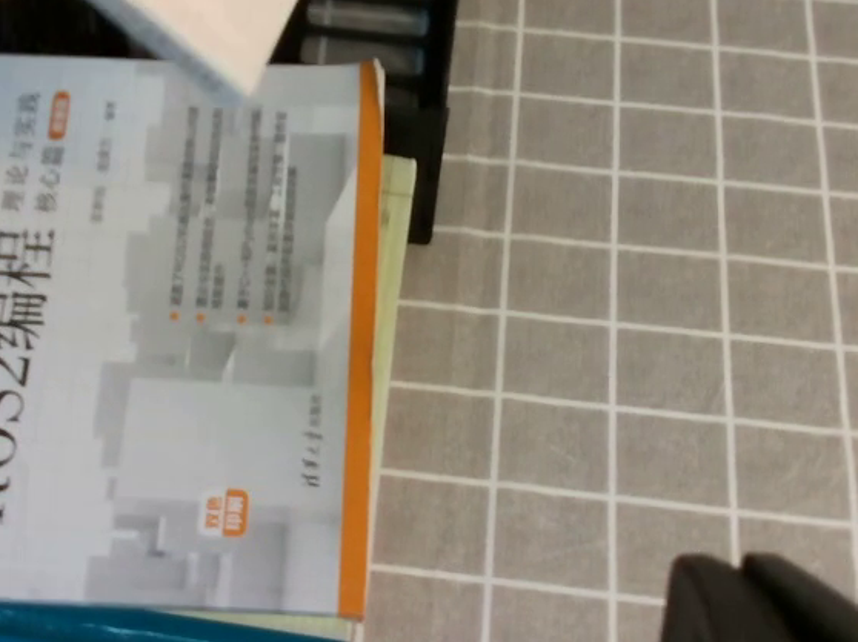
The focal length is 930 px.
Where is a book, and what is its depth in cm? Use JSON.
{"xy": [125, 275], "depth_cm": 30.8}
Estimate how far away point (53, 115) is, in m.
0.326
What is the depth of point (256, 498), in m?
0.285
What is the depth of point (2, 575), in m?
0.279
